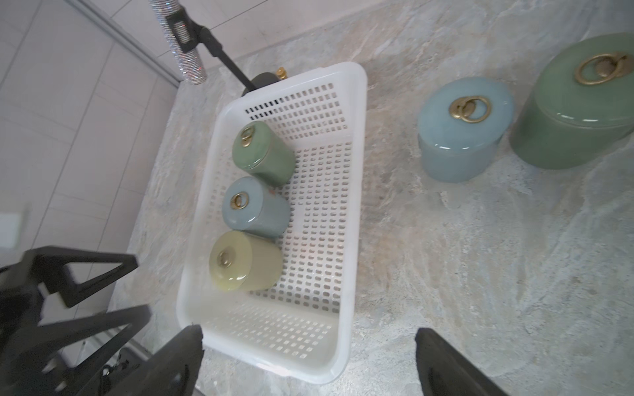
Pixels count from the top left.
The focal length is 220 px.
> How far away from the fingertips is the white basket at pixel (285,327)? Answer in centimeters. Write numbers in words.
Twenty-five centimetres
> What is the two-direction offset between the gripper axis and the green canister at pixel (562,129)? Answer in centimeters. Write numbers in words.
Right: twenty-three centimetres and up: six centimetres
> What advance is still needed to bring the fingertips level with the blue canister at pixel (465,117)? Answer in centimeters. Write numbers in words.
Seventeen centimetres
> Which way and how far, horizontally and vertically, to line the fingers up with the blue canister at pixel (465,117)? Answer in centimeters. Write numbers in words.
Right: fifteen centimetres and up: six centimetres
